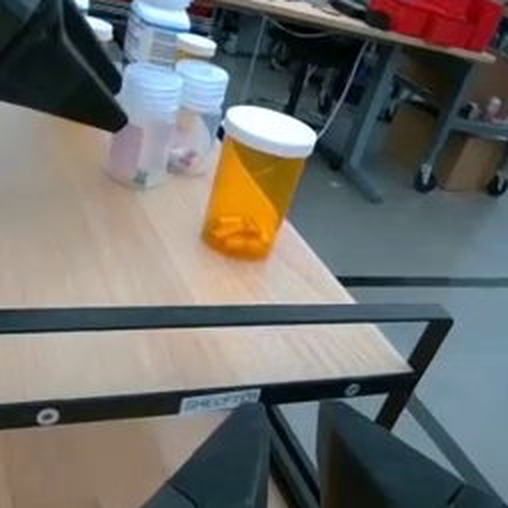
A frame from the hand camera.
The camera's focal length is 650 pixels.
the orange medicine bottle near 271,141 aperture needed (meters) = 0.04
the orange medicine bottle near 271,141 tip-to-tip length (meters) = 0.07
